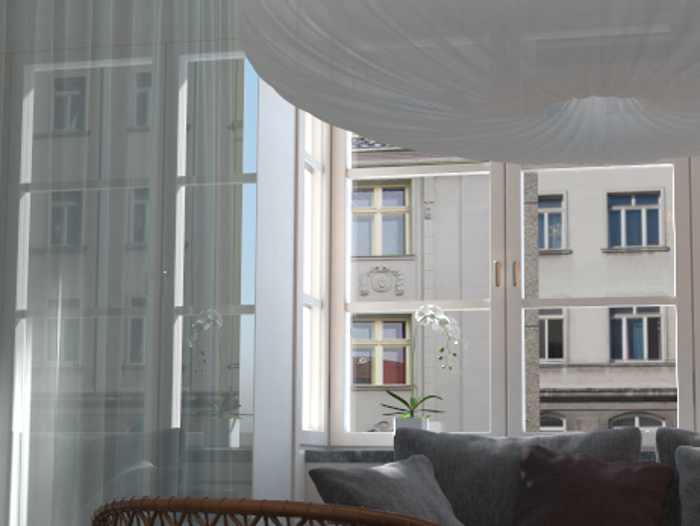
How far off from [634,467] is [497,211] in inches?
51.9

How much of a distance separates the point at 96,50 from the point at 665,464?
2.26 metres

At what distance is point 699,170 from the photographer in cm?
497

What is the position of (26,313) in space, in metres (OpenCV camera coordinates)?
(-0.66, 0.10, 2.77)

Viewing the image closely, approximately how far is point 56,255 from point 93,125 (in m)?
0.37

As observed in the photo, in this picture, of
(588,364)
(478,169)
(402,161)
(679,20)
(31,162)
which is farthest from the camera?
(402,161)

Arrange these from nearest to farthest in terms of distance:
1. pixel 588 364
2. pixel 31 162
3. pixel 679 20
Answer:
pixel 679 20 < pixel 31 162 < pixel 588 364

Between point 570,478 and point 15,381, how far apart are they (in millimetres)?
2028

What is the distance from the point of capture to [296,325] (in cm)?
473

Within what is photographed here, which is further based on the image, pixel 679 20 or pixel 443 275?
pixel 443 275

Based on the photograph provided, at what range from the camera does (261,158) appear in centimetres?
442

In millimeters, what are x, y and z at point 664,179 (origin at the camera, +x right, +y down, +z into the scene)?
(14150, -3736, 60248)

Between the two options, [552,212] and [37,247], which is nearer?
[37,247]

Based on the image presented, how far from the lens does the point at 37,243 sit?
2.82 m

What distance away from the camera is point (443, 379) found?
62577mm

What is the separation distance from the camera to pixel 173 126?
3635 mm

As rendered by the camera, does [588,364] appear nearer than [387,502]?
No

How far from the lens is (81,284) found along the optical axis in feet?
9.93

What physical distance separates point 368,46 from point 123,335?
3.82ft

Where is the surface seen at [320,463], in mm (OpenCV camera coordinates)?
(-106, 724, 4820)

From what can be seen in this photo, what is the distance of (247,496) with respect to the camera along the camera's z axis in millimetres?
4163

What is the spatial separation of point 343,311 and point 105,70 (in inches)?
85.8

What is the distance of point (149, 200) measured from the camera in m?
3.45
